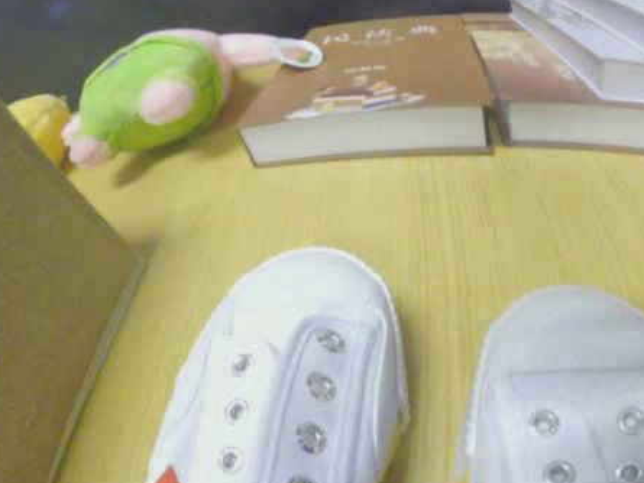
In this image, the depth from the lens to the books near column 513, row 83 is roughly 11.8 inches.
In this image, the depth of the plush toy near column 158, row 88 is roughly 13.3 inches.
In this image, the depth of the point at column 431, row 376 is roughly 7.4 inches.
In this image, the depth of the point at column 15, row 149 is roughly 8.2 inches.
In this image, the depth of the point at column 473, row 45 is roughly 14.6 inches.
